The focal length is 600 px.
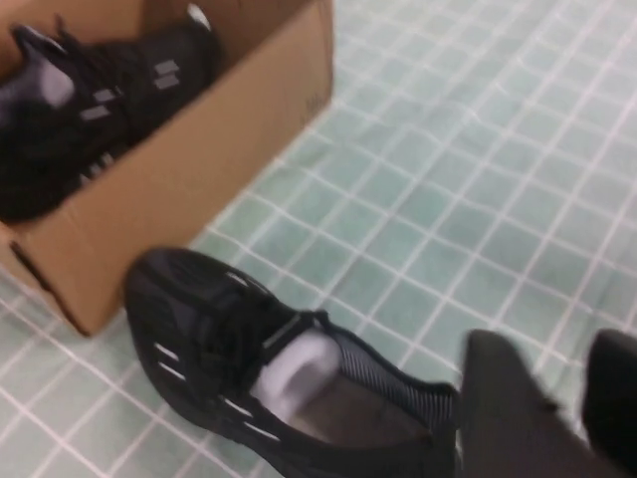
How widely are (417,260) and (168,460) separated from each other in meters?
0.231

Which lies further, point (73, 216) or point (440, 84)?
point (440, 84)

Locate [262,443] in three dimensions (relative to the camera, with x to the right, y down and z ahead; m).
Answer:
(-0.030, 0.113, 0.346)

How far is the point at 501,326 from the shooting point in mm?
435

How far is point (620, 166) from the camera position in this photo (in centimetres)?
51.6

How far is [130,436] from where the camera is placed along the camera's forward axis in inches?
15.86

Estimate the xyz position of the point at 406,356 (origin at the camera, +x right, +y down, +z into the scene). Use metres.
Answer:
(0.065, 0.077, 0.425)

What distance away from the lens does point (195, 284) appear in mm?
404

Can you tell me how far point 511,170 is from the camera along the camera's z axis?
1.710 ft

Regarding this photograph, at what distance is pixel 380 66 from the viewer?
2.018 feet

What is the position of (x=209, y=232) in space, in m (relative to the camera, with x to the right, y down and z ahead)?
(-0.088, -0.013, 0.502)

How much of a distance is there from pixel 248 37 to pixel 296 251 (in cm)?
23.1

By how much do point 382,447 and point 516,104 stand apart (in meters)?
0.388

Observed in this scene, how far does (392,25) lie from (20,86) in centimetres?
37.8

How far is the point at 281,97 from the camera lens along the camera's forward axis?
0.503 meters

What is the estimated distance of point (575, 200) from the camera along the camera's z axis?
1.631ft

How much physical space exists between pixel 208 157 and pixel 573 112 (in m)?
0.340

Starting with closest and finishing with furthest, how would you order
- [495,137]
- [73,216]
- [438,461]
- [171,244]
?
[438,461]
[73,216]
[171,244]
[495,137]

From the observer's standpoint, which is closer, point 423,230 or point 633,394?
point 633,394

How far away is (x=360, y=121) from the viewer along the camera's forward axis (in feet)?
1.867

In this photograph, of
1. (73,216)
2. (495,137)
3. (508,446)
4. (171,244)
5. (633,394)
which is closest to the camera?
(508,446)

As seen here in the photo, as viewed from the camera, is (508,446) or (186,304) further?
(186,304)

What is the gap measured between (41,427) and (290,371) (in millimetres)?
189
